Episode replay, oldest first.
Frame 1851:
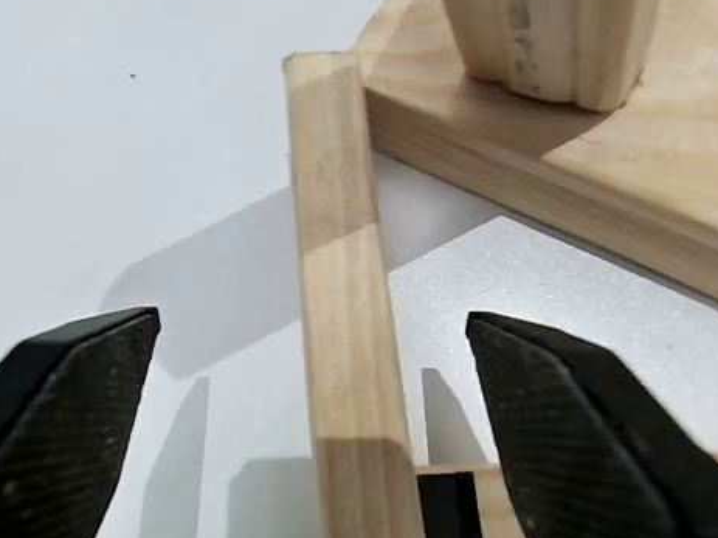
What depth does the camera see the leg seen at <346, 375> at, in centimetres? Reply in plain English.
10.0 cm.
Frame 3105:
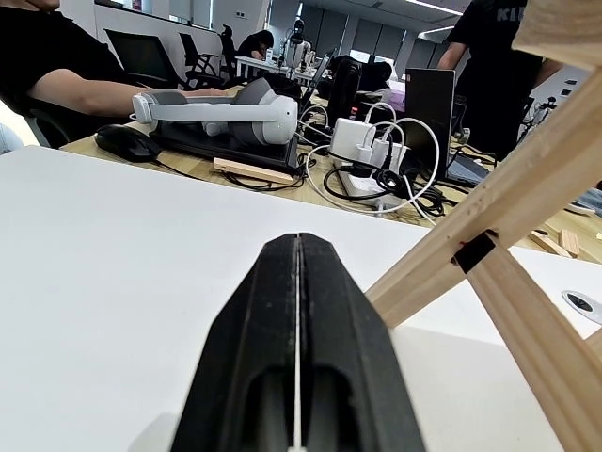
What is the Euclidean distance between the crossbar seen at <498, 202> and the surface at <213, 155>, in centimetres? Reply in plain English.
Somewhere around 47.2 cm.
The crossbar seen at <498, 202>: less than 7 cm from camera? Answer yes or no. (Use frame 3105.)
no
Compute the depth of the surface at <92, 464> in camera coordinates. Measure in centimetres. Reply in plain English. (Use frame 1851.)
It's about 6.8 cm away.
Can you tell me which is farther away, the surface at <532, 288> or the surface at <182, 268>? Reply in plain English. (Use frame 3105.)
My answer is the surface at <182, 268>.
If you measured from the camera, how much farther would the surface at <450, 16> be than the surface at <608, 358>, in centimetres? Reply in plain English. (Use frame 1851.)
Looks like 4.2 cm.
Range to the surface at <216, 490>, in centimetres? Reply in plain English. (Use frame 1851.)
It's 12.9 cm away.
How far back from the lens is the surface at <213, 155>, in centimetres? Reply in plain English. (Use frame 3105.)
The camera is 51.3 cm from the surface at <213, 155>.
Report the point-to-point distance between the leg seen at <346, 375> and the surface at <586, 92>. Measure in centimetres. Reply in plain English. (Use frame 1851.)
Around 8.4 cm.
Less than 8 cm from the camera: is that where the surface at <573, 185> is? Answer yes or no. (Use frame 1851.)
no
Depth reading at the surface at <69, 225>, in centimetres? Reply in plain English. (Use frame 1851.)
Its depth is about 16.9 cm.
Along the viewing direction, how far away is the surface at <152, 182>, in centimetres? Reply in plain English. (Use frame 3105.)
The camera is 40.4 cm from the surface at <152, 182>.
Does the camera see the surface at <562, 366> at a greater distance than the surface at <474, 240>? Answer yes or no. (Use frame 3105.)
no
